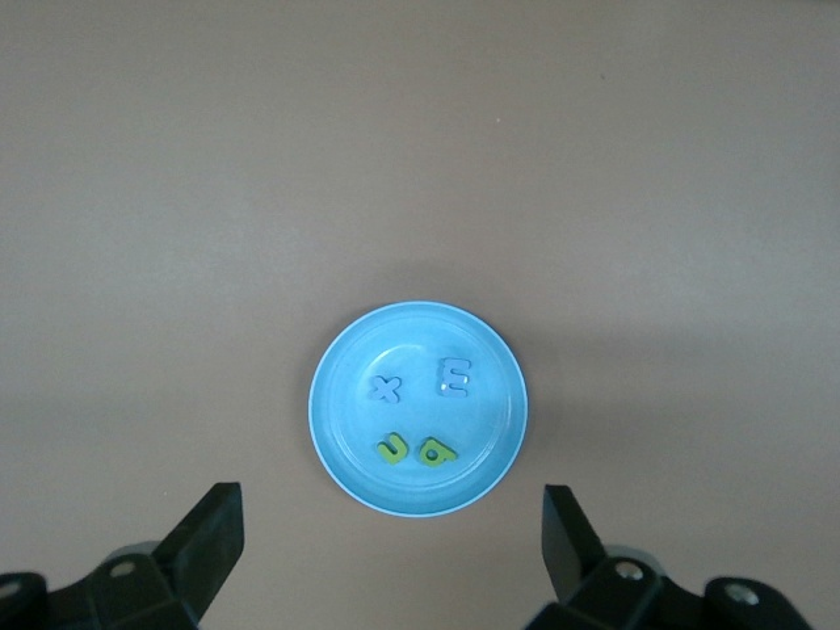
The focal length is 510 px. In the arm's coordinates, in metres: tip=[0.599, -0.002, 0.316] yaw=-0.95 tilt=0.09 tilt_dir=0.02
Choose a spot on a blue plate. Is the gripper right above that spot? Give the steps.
Blue plate: at (418, 397)
Spot straight below the gripper: (396, 383)
Offset right in the picture: about 0.020 m
Offset up in the picture: about -0.014 m
Picture right, in the arm's axes = (cos(yaw), sin(yaw)) = (cos(-0.95), sin(-0.95)) = (0.582, -0.813)
Picture up, in the arm's axes = (-sin(yaw), cos(yaw)) = (0.813, 0.582)
Move = offset right * picture right + offset up * picture up = 0.020 * (0.582, -0.813) + (-0.014) * (0.813, 0.582) = (0.000, -0.024) m
Target = tip + move = (0.599, -0.002) + (0.000, -0.024) = (0.599, -0.026) m
Distance to move = sqrt(0.000^2 + (-0.024)^2) = 0.024 m
Lined up (within 0.02 m)? 0.024 >= 0.02, so no
